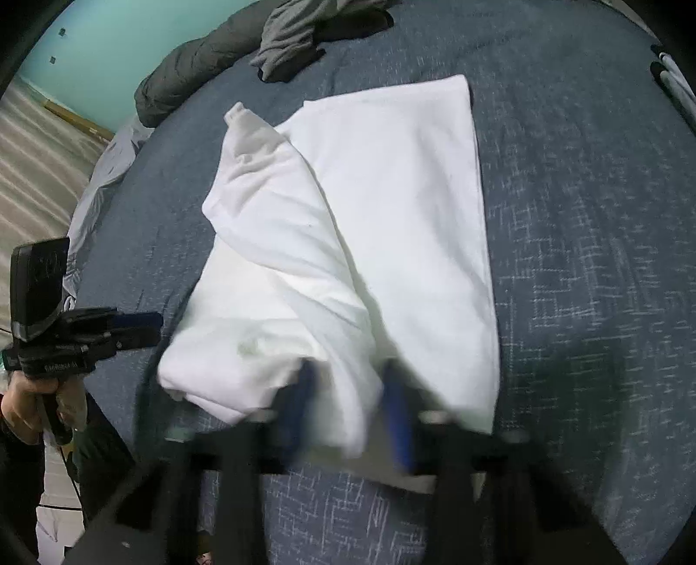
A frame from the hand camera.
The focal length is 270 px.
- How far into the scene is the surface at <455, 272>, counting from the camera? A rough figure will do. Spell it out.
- One hundred forty millimetres.
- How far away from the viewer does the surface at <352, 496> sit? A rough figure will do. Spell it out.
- One hundred thirty-one millimetres.
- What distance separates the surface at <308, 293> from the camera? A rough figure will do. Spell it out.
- One hundred fifty-eight millimetres.
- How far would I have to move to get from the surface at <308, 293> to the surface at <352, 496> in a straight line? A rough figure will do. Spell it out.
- One hundred twenty-nine millimetres.
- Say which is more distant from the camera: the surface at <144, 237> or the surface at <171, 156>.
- The surface at <171, 156>.
